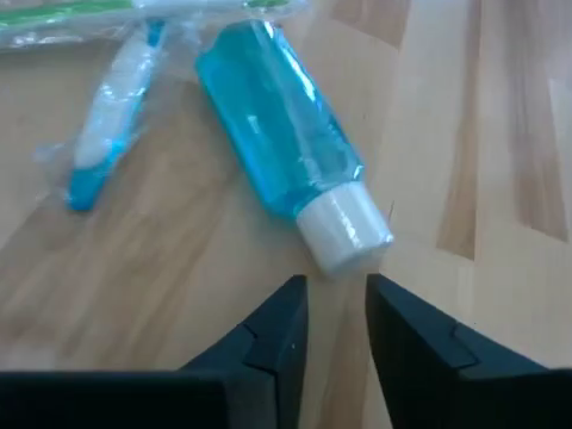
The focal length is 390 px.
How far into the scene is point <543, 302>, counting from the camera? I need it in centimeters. about 13.4 centimetres
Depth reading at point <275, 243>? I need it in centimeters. about 11.9 centimetres
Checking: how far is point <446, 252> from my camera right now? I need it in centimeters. about 13.3 centimetres
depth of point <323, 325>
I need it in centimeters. about 11.0 centimetres
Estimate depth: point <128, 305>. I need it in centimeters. about 10.0 centimetres
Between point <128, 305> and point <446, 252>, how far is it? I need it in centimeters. about 10.3 centimetres
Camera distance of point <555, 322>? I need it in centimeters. about 13.1 centimetres
